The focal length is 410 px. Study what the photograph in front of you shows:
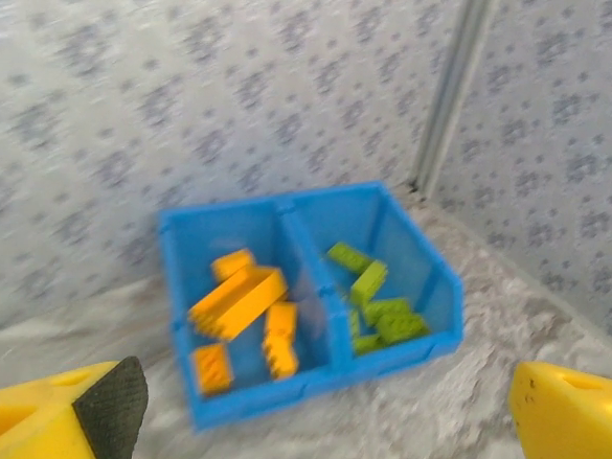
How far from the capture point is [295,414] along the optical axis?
1.438ft

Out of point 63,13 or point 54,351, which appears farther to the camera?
point 54,351

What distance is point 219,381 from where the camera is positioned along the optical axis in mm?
434

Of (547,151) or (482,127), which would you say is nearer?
(547,151)

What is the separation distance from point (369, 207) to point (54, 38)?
415 millimetres

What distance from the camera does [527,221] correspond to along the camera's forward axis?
0.67 meters

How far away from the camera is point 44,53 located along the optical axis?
36.8cm

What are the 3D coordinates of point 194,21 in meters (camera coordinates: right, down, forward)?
(-0.115, -0.213, 0.422)

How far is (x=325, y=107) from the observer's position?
0.59 metres

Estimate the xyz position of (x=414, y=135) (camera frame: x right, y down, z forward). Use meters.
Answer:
(0.202, -0.174, 0.754)

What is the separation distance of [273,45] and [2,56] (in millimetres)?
267

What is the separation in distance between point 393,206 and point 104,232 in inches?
14.51

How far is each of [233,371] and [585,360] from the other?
450 millimetres

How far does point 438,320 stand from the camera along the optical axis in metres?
0.49

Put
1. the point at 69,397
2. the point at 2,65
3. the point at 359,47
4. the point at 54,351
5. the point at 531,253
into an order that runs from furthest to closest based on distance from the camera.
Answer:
the point at 531,253 → the point at 359,47 → the point at 54,351 → the point at 2,65 → the point at 69,397

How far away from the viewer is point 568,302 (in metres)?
0.65

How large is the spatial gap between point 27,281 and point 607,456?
0.57m

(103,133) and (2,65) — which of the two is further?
(103,133)

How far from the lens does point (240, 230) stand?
1.783 feet

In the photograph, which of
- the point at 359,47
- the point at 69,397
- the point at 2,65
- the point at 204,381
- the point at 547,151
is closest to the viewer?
the point at 69,397

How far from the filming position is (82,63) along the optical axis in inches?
15.28

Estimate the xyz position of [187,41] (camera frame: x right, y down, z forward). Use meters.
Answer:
(-0.123, -0.197, 0.430)

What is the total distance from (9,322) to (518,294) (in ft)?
2.23
